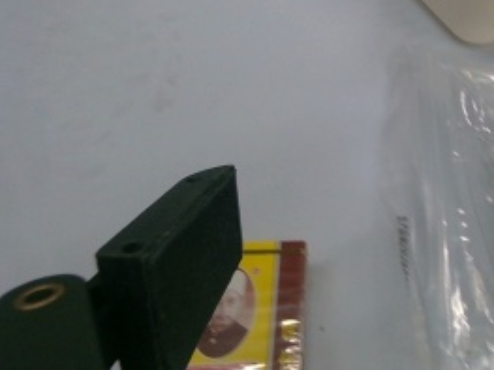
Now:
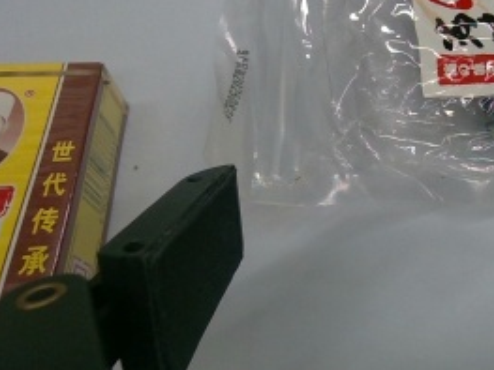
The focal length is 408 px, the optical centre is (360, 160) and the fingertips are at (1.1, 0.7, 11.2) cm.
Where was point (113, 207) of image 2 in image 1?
[308, 369]
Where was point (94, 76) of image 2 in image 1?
[301, 253]
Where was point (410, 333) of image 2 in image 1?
out of view
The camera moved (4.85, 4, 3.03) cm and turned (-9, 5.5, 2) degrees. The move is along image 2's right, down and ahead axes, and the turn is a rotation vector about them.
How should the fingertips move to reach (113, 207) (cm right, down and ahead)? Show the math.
Match in image 1: (308, 369)
Lens distortion: small
Corrected for the turn = (308, 369) rotated by (9, -5.5, -2) degrees = (278, 298)
Shift in x = 278 - 113 = 165 px
Pixels from centre = 278 - 360 = -82 px
Depth = (focal length × move right - pixels from centre × move ahead) / shift = (408 × 4.85 - (-82) × 3.03) / 165 = (1978.8 - (-248.46)) / 165 = 2227.26 / 165 = 13.5 cm
Right of the camera = (x - centre x) × depth / focal length = (113 - 360) × 13.5 / 408 = -8.2 cm
Down from the camera = (y - centre y) × depth / focal length = (207 - 160) × 13.5 / 408 = 1.6 cm
Offset = (right, down, depth) - fingertips = (-8.2, 1.6, 13.5) - (1.1, 0.7, 11.2) = (-9.3, 0.9, 2.3) cm
Between the fingers? no
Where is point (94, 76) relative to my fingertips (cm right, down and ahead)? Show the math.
Match in image 1: (301, 253)
Lens distortion: small
Corrected for the turn = (301, 253) rotated by (9, -5.5, -2) degrees = (264, 191)
Shift in x = 264 - 94 = 170 px
Pixels from centre = 264 - 360 = -96 px
Depth = (focal length × move right - pixels from centre × move ahead) / shift = (408 × 4.85 - (-96) × 3.03) / 170 = (1978.8 - (-290.88)) / 170 = 2269.68 / 170 = 13.4 cm
Right of the camera = (x - centre x) × depth / focal length = (94 - 360) × 13.4 / 408 = -8.7 cm
Down from the camera = (y - centre y) × depth / focal length = (76 - 160) × 13.4 / 408 = -2.8 cm
Offset = (right, down, depth) - fingertips = (-8.7, -2.8, 13.4) - (1.1, 0.7, 11.2) = (-9.8, -3.5, 2.2) cm
Between the fingers? no
